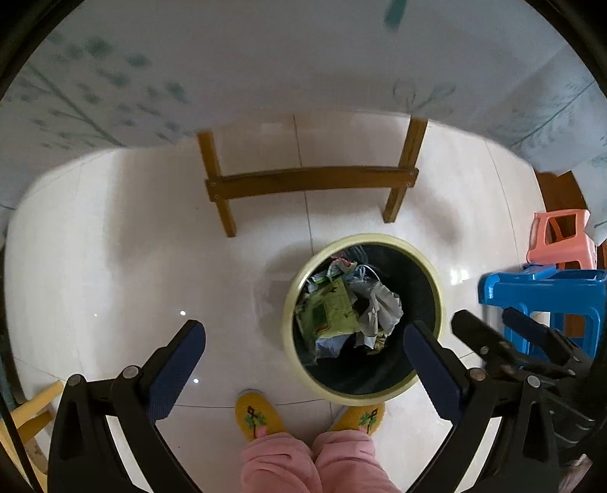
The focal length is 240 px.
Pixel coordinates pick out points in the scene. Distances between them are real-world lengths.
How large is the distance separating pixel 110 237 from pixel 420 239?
85.4 centimetres

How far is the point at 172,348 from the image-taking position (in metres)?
0.080

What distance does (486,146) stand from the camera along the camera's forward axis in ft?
2.219

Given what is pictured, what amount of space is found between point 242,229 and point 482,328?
50.4 centimetres

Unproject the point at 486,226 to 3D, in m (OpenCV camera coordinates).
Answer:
(0.602, -0.072, 0.603)

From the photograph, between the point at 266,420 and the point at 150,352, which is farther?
the point at 150,352

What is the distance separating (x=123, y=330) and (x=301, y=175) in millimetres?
589

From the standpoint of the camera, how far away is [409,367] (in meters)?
0.296

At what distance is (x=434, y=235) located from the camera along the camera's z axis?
1.890 feet

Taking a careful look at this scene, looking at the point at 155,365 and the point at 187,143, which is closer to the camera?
the point at 155,365

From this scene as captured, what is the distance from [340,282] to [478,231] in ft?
1.726

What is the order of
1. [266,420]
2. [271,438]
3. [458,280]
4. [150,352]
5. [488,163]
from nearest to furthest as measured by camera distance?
[271,438] → [266,420] → [150,352] → [458,280] → [488,163]

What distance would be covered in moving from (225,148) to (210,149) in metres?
0.248

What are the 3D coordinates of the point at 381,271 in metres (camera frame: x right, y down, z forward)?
(0.148, 0.045, 0.427)

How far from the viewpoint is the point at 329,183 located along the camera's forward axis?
0.420 metres

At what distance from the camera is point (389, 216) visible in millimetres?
542

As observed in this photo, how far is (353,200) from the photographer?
1.876 feet

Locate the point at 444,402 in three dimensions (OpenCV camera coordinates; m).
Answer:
(0.053, 0.057, 0.062)

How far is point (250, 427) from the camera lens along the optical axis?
398 millimetres

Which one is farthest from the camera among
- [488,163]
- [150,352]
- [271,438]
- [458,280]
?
[488,163]

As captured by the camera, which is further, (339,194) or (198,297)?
(339,194)

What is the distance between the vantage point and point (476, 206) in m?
0.611

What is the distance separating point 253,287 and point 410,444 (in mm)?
662
